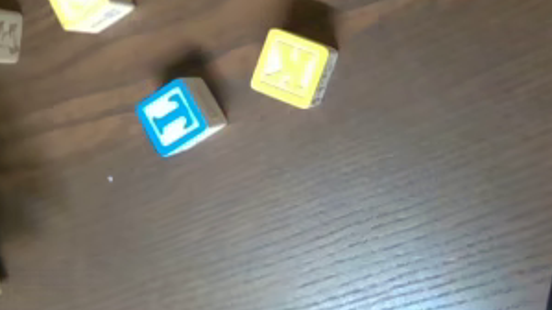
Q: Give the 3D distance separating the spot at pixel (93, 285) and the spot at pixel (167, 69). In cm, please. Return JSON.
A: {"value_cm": 13.6}
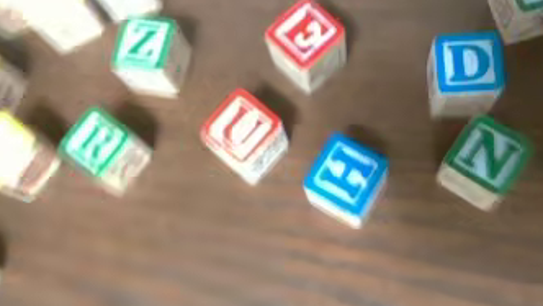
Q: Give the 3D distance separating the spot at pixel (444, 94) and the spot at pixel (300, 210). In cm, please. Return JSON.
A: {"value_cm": 9.0}
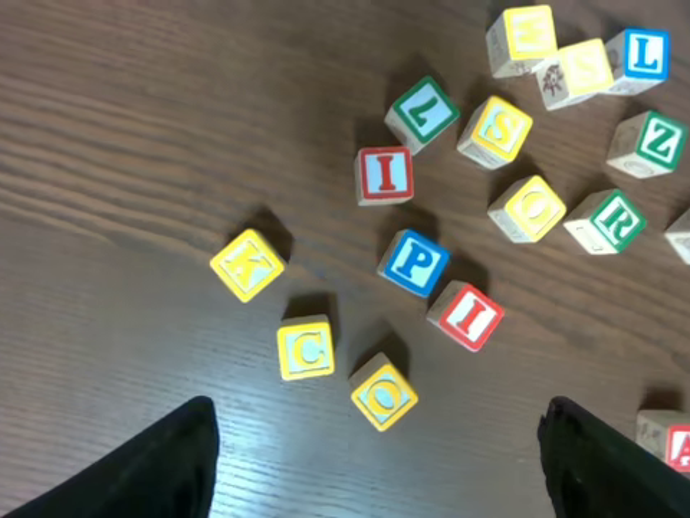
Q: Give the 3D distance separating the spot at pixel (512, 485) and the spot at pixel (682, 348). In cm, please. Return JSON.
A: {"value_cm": 15.3}
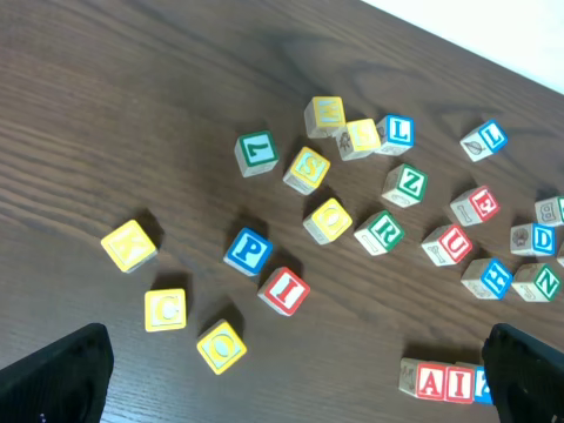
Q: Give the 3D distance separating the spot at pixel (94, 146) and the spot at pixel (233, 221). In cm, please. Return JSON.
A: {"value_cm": 13.6}
